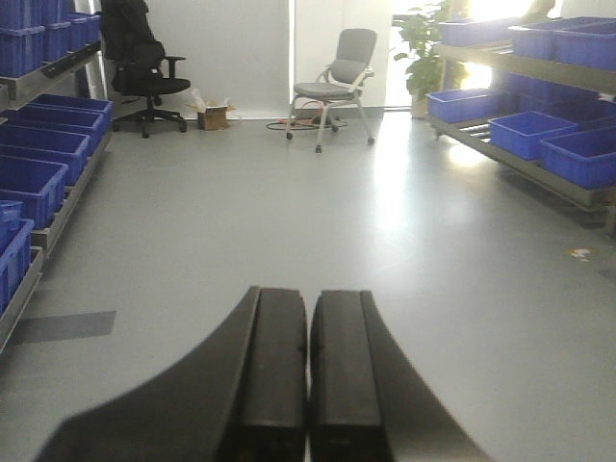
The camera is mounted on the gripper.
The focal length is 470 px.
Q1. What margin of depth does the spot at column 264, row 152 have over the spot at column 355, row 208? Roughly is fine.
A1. 0.9 m.

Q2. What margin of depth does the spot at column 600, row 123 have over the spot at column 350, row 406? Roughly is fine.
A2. 2.6 m.

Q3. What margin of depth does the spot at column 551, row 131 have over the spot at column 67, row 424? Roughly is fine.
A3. 2.6 m.

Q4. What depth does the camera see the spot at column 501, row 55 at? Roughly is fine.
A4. 2.8 m.

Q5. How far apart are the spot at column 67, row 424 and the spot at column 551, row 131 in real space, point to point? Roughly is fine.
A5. 3.0 m.

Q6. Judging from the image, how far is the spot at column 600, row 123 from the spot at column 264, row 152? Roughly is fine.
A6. 2.1 m.

